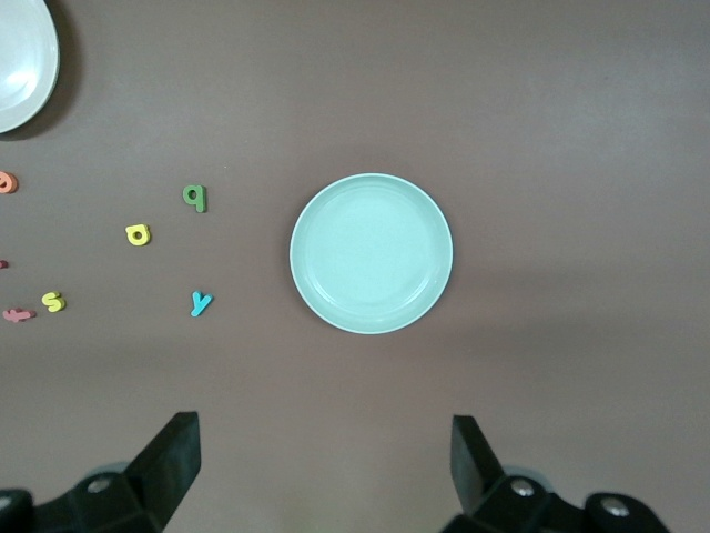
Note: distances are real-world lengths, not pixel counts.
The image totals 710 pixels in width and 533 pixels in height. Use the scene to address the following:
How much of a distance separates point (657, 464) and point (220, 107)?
0.779 meters

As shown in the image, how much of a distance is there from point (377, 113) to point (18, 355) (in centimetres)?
56.5

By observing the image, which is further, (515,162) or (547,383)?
(547,383)

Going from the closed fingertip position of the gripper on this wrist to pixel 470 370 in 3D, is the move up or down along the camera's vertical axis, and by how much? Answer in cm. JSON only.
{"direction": "down", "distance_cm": 8.0}

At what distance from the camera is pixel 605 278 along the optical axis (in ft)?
1.852

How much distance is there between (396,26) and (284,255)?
30.4cm

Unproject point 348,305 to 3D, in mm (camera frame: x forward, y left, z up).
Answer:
(556, 11, -49)

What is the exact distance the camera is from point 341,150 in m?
0.523

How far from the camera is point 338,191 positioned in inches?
20.42

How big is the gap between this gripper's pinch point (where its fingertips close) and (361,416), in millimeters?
457

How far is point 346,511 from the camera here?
0.627 metres

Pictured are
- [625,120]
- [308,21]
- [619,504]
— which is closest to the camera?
[619,504]

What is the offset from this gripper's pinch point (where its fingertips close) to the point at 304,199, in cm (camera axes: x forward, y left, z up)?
(37.0, 5.5, 14.5)

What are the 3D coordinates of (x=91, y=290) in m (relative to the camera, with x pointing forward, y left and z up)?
(0.549, 0.343, -0.029)

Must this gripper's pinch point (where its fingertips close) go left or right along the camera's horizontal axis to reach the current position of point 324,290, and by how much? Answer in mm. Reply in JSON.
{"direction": "left", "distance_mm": 32}

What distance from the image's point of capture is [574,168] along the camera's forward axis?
0.535 metres

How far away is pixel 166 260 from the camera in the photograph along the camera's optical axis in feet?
1.784

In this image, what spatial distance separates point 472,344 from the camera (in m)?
0.578

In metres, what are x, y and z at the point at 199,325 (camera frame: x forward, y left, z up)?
(0.563, 0.208, -0.076)

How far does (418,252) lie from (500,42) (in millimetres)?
266

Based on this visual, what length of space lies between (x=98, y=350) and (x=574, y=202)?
0.650m

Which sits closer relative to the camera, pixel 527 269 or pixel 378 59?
pixel 378 59

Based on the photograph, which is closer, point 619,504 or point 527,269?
point 619,504

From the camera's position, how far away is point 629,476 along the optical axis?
2.056 feet

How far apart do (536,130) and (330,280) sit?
0.316 metres

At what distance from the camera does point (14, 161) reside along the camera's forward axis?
1.687 feet

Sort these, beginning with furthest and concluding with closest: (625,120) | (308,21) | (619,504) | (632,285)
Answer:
(632,285) > (625,120) > (308,21) > (619,504)
